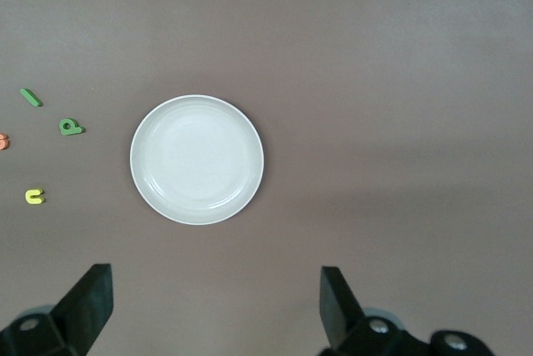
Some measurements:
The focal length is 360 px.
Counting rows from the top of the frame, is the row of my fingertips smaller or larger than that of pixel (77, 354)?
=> smaller
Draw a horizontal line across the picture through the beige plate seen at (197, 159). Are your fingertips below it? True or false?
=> true
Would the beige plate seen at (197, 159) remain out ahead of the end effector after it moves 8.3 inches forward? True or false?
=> true
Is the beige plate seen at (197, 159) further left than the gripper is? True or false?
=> true
